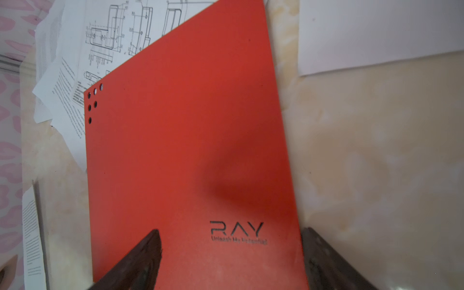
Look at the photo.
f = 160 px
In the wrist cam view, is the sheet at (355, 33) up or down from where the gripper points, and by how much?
Nudge it 10 centimetres up.

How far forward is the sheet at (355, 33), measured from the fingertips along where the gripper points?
4 centimetres along the approach axis.

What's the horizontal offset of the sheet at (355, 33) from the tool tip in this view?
Estimate: 7 centimetres to the right.

